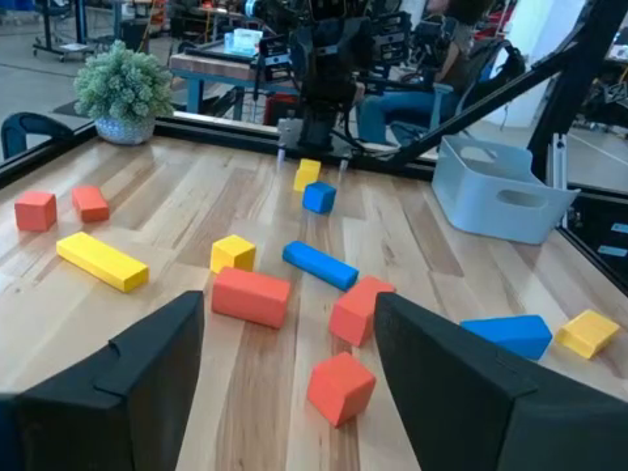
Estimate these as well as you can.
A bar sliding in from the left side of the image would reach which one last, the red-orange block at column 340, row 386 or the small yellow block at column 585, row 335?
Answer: The small yellow block.
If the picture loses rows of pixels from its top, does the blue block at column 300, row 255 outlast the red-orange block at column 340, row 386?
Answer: No.
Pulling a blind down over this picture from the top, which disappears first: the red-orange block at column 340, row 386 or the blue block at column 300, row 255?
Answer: The blue block.
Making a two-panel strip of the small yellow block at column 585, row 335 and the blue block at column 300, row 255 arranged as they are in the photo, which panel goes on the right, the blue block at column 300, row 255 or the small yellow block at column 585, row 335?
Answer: The small yellow block.
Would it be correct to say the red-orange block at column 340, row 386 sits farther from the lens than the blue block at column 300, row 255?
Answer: No.
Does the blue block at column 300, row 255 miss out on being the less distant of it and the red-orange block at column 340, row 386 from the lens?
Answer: Yes.
